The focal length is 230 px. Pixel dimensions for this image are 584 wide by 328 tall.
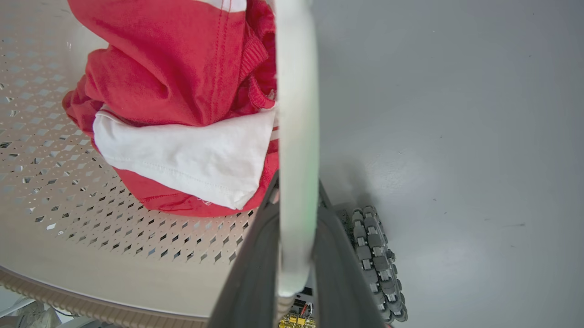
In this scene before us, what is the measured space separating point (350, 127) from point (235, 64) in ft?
0.82

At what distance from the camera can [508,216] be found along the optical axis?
1.274 ft

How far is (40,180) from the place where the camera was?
0.22m

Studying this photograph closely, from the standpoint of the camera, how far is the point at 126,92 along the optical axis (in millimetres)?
171

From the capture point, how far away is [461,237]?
0.42 metres

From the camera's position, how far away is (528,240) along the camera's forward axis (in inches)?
15.41

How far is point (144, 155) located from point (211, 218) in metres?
0.09

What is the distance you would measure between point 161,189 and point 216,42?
138 mm

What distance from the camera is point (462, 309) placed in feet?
1.58

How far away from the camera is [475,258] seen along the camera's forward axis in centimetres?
42.6

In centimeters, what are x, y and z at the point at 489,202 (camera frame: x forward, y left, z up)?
(38.8, -35.7, -7.4)

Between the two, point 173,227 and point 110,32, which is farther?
point 173,227

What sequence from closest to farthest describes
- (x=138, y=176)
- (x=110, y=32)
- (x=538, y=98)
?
(x=110, y=32)
(x=138, y=176)
(x=538, y=98)

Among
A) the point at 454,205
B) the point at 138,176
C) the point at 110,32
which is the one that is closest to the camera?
the point at 110,32

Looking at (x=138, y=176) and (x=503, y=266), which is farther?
(x=503, y=266)

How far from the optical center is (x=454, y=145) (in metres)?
0.36

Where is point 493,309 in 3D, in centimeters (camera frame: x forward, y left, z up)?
(46.3, -45.0, -32.9)

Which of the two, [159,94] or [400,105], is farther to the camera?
[400,105]

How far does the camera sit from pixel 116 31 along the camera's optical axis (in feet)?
0.53

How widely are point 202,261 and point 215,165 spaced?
3.49 inches

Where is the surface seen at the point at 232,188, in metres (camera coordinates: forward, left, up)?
(0.195, 0.050, -0.024)

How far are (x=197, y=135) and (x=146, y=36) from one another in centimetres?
8.2

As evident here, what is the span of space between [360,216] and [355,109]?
0.19 metres
